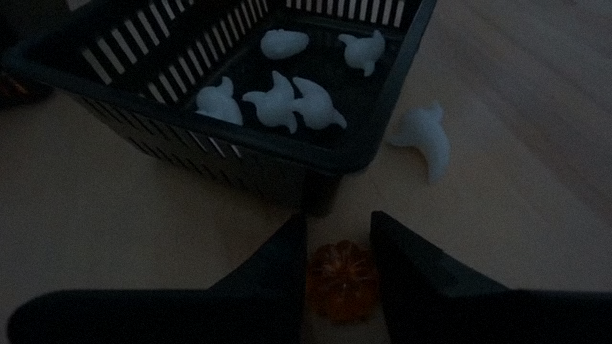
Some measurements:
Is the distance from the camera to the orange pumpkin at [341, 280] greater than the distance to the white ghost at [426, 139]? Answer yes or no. no
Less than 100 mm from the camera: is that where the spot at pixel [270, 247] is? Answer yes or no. yes
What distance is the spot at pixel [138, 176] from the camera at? 123 mm
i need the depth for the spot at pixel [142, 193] 119 mm
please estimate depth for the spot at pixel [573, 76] 155 mm
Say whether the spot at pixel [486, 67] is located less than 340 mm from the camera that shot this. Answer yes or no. yes
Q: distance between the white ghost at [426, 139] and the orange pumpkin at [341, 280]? 70 mm
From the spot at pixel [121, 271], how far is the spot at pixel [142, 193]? 30 mm
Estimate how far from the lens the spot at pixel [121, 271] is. 102 mm
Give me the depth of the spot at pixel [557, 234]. 105 mm
